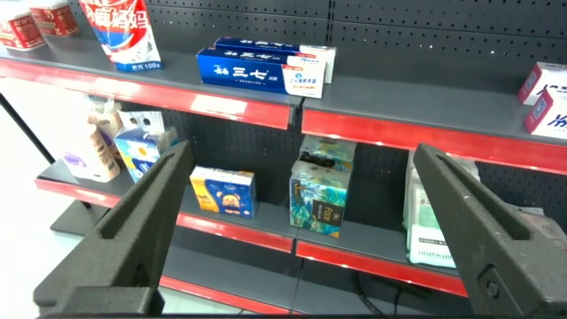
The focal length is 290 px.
What's the distance to the spot at pixel (45, 213) from the camera position? approximately 1472 mm
Please report the distance between the lens and the teal box seen at (321, 191). approximately 659 mm
quick q: the spot at pixel (464, 129) farther from cam than the spot at pixel (463, 69)? Return a boolean. false
